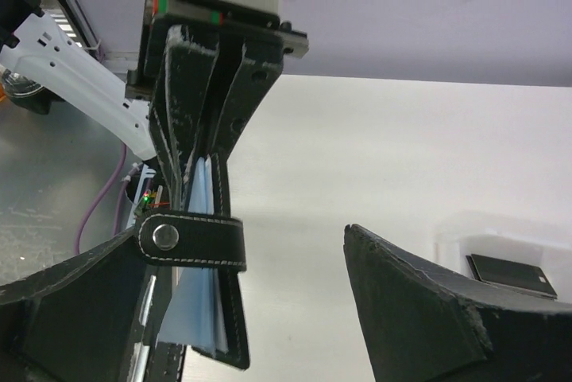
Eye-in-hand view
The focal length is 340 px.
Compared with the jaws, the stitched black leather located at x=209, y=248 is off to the left.
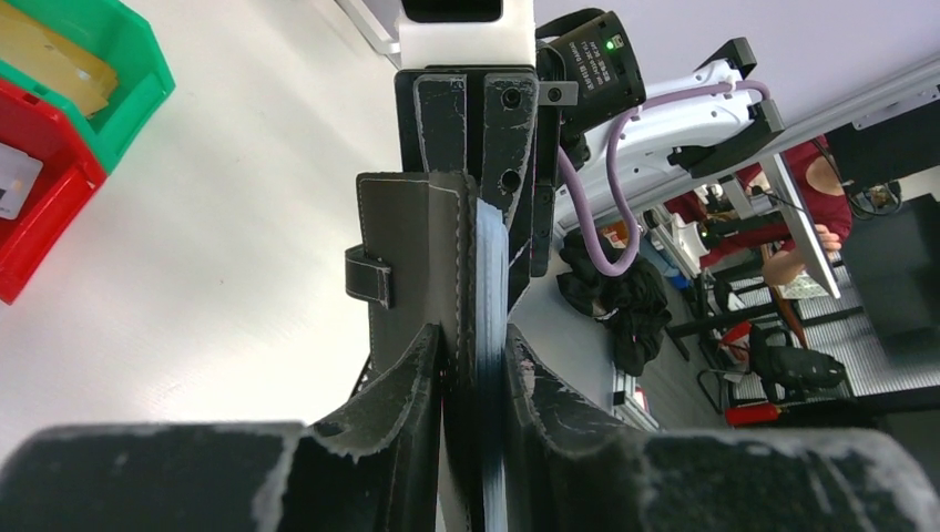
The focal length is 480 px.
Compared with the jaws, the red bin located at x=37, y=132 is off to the left.
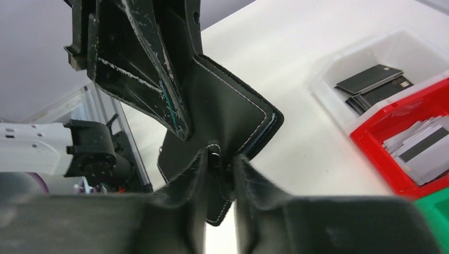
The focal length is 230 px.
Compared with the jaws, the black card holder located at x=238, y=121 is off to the right.
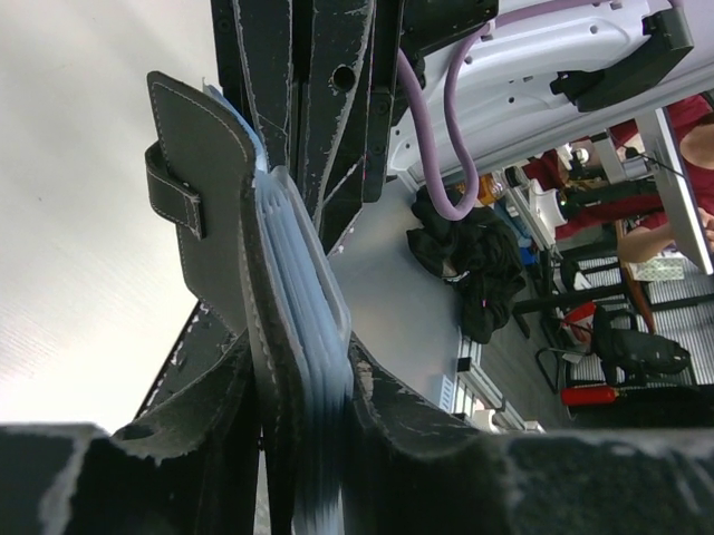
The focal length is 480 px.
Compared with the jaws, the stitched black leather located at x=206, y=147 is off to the left.
